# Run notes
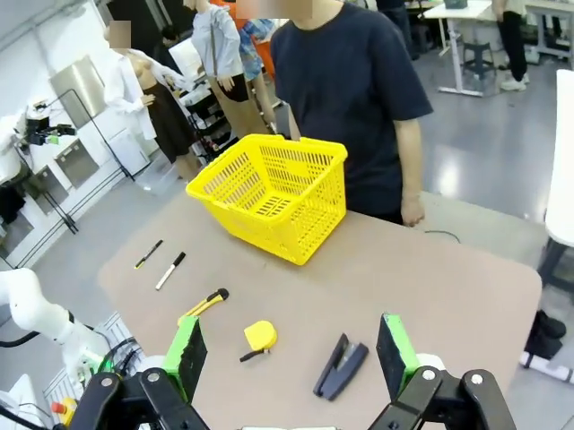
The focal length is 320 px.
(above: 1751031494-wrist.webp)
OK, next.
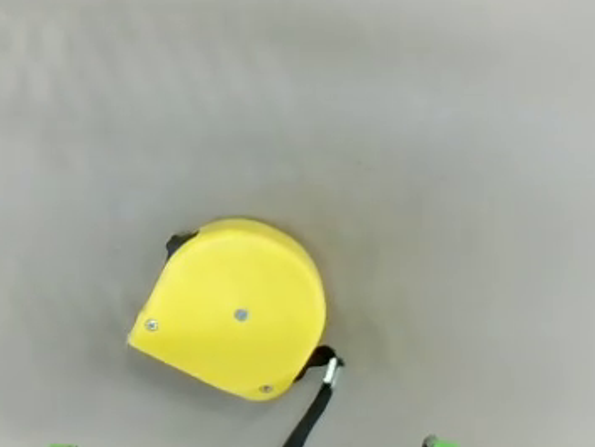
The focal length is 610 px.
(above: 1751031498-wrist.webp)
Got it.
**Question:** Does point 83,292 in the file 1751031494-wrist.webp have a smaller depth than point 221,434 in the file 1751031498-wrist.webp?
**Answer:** Nope.

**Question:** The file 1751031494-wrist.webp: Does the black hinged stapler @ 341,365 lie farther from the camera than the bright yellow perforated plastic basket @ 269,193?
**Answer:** Nope.

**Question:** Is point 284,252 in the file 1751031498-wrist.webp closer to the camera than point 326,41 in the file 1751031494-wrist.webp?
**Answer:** Yep.

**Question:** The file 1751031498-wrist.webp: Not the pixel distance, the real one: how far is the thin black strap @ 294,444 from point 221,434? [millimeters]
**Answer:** 44 millimeters.

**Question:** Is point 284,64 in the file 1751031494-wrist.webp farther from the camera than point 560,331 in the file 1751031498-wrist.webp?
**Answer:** Yep.

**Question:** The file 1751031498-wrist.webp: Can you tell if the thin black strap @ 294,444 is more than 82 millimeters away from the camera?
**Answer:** Yep.

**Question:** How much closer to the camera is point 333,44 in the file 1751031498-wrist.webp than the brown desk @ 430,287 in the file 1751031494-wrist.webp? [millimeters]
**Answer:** 382 millimeters.

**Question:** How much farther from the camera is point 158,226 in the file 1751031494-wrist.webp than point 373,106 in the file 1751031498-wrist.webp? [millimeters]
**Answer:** 890 millimeters.

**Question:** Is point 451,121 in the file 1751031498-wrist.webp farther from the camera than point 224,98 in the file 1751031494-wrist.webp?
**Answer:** Nope.

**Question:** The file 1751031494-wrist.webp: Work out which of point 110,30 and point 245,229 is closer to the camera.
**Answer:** Point 245,229.

